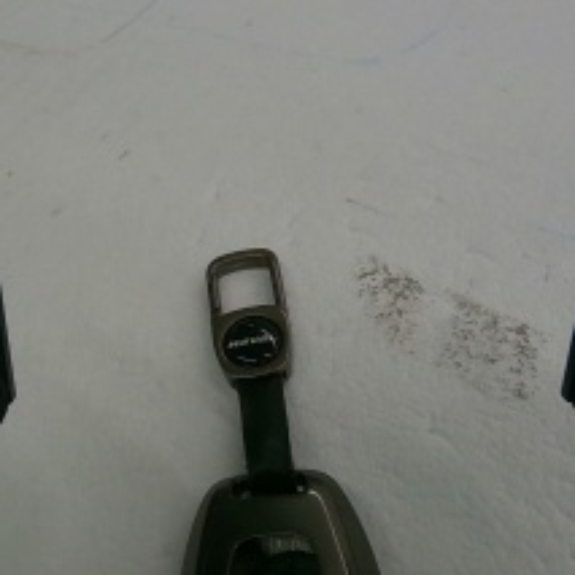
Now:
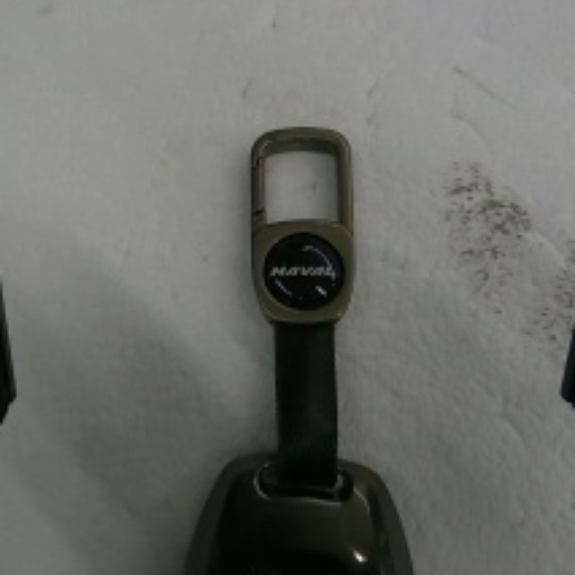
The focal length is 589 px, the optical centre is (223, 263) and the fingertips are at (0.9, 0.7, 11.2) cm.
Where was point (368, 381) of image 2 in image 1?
[320, 422]
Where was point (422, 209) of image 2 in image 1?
[340, 292]
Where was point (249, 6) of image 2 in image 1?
[198, 187]
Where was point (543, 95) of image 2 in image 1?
[412, 206]
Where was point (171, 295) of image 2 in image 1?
[157, 384]
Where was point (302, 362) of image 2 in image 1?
[260, 405]
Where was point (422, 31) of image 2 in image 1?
[320, 181]
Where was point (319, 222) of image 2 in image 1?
[261, 307]
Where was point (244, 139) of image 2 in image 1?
[202, 266]
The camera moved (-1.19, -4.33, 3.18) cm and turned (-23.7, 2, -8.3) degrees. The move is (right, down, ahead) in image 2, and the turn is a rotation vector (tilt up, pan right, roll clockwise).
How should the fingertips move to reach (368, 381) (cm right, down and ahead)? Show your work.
In image 1: (320, 422)
Lens distortion: small
Without the rotation = (320, 422) rotated by (23.7, -2, 8.3) degrees = (291, 185)
Parallax in y = 185 − 381 = -196 px
Pixels from centre = 185 − 263 = -78 px
Depth = (focal length × move down − pixels from centre × move ahead) / parallax = (589 × (-4.33) − (-78) × 3.18) / (-196) = (-2550.37 − (-248.04)) / (-196) = -2302.33 / (-196) = 11.7 cm
Right of the camera = (x − centre x) × depth / focal length = (368 − 223) × 11.7 / 589 = 2.9 cm
Down from the camera = (y − centre y) × depth / focal length = (381 − 263) × 11.7 / 589 = 2.3 cm
From the fingertips = (right, down, depth) − fingertips = (2.9, 2.3, 11.7) − (0.9, 0.7, 11.2) = (2.0, 1.6, 0.5) cm
Is that point where the fingertips would close? maybe
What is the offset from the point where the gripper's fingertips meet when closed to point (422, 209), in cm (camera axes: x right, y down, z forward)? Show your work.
In image 1: (340, 292)
Lens distortion: small
Without the rotation = (340, 292) rotated by (23.7, -2, 8.3) degrees = (338, 57)
Parallax in y = 57 − 209 = -152 px
Pixels from centre = 57 − 263 = -206 px
Depth = (focal length × move down − pixels from centre × move ahead) / parallax = (589 × (-4.33) − (-206) × 3.18) / (-152) = (-2550.37 − (-655.08)) / (-152) = -1895.29 / (-152) = 12.5 cm
Right of the camera = (x − centre x) × depth / focal length = (422 − 223) × 12.5 / 589 = 4.2 cm
Down from the camera = (y − centre y) × depth / focal length = (209 − 263) × 12.5 / 589 = -1.1 cm
From the fingertips = (right, down, depth) − fingertips = (4.2, -1.1, 12.5) − (0.9, 0.7, 11.2) = (3.3, -1.8, 1.3) cm
Is that point where the fingertips would close? no
